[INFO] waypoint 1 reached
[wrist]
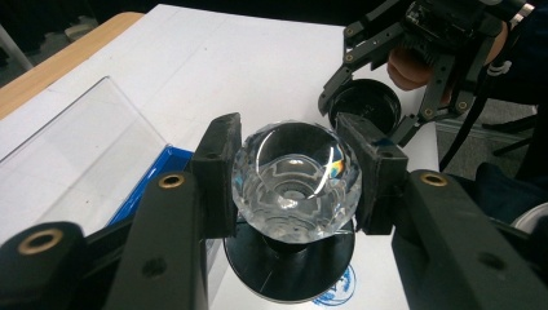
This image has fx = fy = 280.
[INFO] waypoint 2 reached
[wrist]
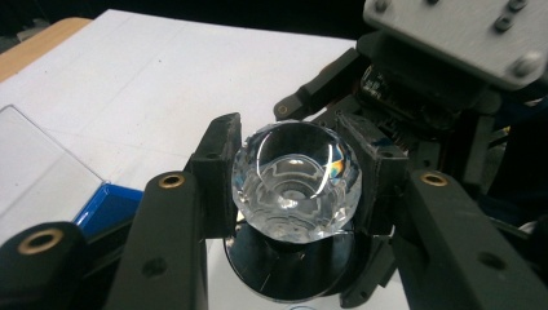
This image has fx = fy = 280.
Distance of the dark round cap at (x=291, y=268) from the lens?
3.7 in
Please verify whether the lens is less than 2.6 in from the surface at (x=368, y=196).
no
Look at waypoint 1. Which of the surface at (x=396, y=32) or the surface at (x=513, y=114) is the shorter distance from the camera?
the surface at (x=396, y=32)
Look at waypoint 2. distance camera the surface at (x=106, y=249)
2.7 in
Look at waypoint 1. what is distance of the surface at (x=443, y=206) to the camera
2.6 in
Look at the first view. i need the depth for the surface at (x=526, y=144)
45.8 in
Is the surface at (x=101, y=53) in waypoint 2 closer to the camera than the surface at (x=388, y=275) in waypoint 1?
no
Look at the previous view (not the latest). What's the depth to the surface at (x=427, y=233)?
2.5 in
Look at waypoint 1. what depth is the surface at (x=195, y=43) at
17.8 in
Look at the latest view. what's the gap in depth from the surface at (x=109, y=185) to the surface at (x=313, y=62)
6.3 in
